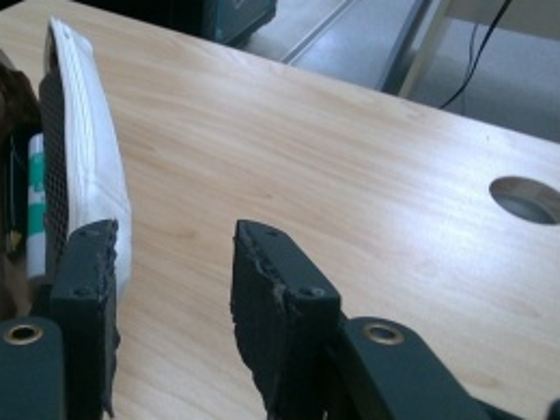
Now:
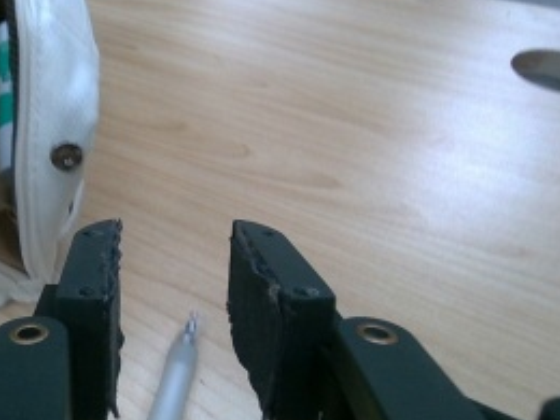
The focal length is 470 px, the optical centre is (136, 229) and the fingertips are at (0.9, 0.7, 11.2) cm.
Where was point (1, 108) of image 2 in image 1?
[31, 217]
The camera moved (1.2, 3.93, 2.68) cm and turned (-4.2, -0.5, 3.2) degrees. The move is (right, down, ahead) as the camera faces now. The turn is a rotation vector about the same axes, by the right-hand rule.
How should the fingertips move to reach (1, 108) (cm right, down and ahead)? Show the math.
Match in image 1: (31, 217)
Lens distortion: small
Corrected for the turn = (31, 217) rotated by (4.2, 0.5, -3.2) degrees = (33, 188)
Parallax in y = 188 - 108 = 80 px
Pixels from centre = 188 - 229 = -41 px
Depth = (focal length * move down - pixels from centre * move ahead) / parallax = (470 * 3.93 - (-41) * 2.68) / 80 = (1847.1 - (-109.88)) / 80 = 1956.98 / 80 = 24.5 cm
Right of the camera = (x - centre x) * depth / focal length = (1 - 136) * 24.5 / 470 = -7.0 cm
Down from the camera = (y - centre y) * depth / focal length = (108 - 229) * 24.5 / 470 = -6.3 cm
Offset = (right, down, depth) - fingertips = (-7.0, -6.3, 24.5) - (0.9, 0.7, 11.2) = (-7.9, -7.0, 13.3) cm
Is that point where the fingertips would close? no
